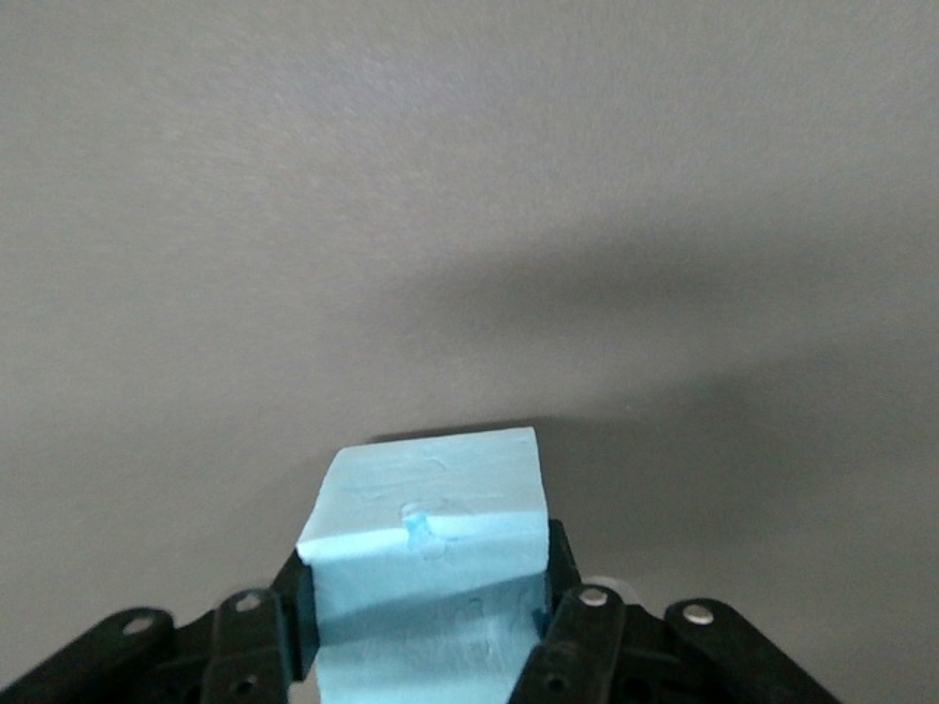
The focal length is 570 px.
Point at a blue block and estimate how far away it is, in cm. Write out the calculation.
Position in the image: (421, 541)
Edge pixels: (315, 586), (546, 562)
Apparent span = sqrt((546 - 315)^2 + (586 - 562)^2) = 232 px
Actual span ≈ 5.4 cm
Depth = focal length * actual span / apparent span = 570 * 5.4 / 232 = 13.3 cm
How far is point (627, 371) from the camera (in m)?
0.19
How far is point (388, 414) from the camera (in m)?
0.19
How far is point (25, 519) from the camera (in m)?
0.21
